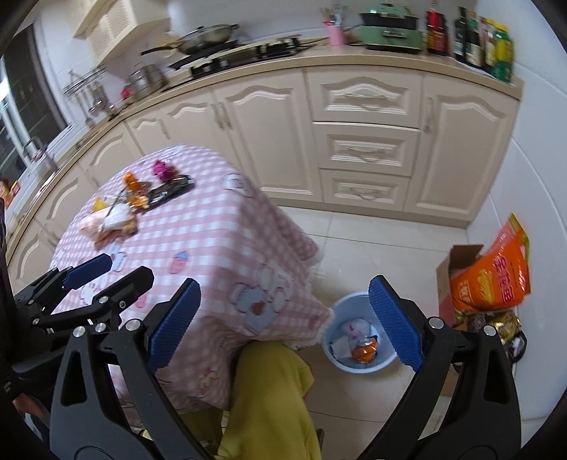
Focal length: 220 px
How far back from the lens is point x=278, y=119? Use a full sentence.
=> Point x=278, y=119 lies at roughly 81.2 cm from the camera.
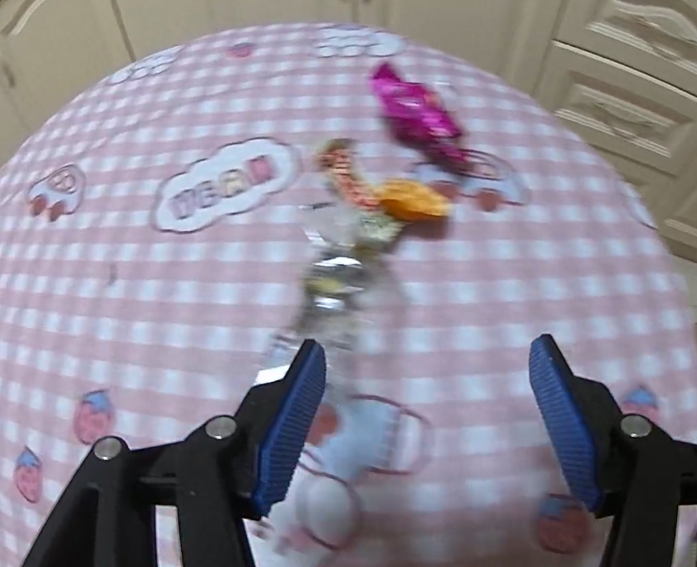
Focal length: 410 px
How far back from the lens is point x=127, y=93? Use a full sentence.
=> Point x=127, y=93 lies at roughly 29.8 cm from the camera.
